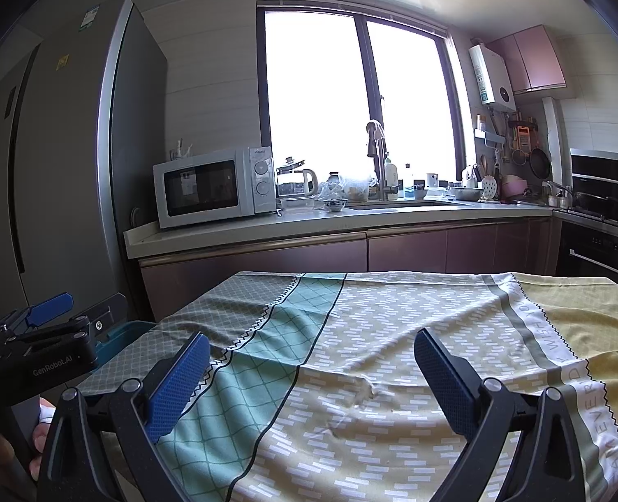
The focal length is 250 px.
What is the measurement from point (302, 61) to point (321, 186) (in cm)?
83.8

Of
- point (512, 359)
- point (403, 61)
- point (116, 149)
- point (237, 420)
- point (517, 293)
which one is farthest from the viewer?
point (403, 61)

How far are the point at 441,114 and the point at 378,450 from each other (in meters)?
2.001

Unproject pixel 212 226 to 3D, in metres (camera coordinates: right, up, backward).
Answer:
(-0.314, 0.081, -0.778)

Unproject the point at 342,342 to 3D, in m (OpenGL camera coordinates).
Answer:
(0.041, -0.110, -0.287)

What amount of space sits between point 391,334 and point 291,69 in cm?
153.9

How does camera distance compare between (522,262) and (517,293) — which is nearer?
(517,293)

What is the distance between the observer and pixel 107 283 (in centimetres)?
55.4

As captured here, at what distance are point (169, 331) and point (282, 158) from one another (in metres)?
1.180

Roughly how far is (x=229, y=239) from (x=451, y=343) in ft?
2.013

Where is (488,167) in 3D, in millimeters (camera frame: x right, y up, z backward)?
(1293, 626, -1415)

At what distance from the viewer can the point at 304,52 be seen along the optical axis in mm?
1219

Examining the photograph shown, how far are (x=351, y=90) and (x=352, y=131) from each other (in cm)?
28.6

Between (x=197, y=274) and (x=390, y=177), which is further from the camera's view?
(x=390, y=177)

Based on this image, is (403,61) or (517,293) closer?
(517,293)

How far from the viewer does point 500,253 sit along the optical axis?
943 millimetres

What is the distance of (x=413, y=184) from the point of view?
1333 mm

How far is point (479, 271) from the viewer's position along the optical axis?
0.924m

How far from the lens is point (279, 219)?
79.7cm

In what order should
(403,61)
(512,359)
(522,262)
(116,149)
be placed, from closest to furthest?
(512,359), (116,149), (522,262), (403,61)

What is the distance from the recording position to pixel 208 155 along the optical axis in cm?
80.4

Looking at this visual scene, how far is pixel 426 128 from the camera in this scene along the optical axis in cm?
148.0

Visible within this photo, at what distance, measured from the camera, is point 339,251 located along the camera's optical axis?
0.772 m
